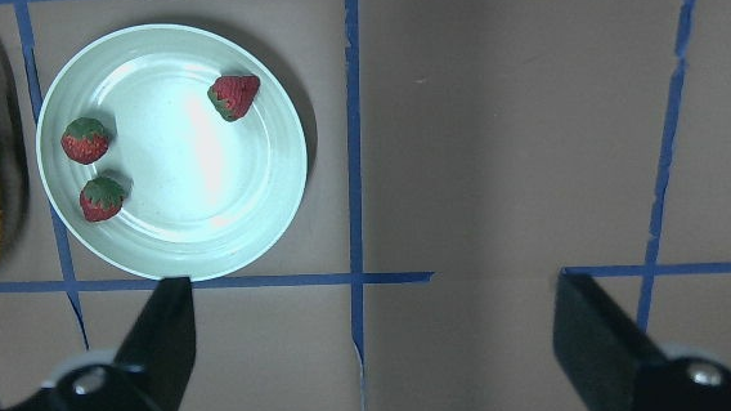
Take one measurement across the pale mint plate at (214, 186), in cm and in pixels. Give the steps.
True size ≈ 19.6 cm
Edge pixels: (37, 152), (305, 152)
Apparent size = 305 − 37 = 268 px
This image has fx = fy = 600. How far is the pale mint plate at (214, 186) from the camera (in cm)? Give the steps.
Depth = focal length × true size / apparent size = 600 × 19.6 / 268 = 43.9 cm
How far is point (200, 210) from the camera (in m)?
0.47
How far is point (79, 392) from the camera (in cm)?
9.6
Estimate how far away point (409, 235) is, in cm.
48.2
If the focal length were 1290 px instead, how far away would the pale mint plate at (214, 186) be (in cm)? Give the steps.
Depth = focal length × true size / apparent size = 1290 × 19.6 / 268 = 94.3 cm
